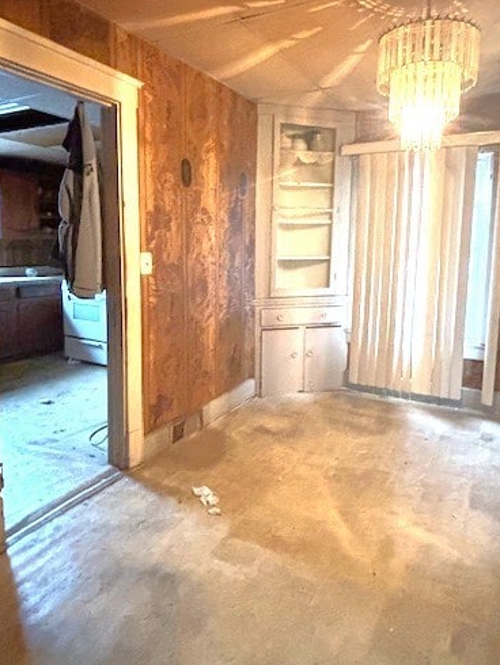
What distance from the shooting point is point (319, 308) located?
12.4 ft

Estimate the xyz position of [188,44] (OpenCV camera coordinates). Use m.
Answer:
(-0.33, -1.56, 2.32)

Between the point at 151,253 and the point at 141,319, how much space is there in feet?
1.24

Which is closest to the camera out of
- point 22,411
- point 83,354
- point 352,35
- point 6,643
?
point 6,643

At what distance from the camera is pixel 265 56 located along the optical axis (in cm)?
245

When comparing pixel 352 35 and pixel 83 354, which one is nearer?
pixel 352 35

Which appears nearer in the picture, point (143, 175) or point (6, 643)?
point (6, 643)

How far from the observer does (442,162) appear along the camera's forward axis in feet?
10.7

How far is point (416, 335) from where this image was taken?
3555mm

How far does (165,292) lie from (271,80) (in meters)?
1.57

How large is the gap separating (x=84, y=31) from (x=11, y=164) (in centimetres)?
395

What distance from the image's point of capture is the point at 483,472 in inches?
104

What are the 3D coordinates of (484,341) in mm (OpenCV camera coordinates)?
(1776, 57, 3452)

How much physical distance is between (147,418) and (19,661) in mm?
1322

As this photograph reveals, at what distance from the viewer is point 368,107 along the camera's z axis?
3444 mm

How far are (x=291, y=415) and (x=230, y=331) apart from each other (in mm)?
772

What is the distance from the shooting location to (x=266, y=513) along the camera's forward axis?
2.23m

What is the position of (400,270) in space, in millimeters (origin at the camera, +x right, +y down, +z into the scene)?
(1176, -492, 3521)

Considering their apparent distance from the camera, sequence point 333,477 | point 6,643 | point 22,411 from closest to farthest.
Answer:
point 6,643 < point 333,477 < point 22,411

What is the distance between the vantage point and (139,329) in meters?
2.53

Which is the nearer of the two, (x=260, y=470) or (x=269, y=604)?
(x=269, y=604)

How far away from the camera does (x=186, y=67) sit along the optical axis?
2612mm

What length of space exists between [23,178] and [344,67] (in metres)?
4.28
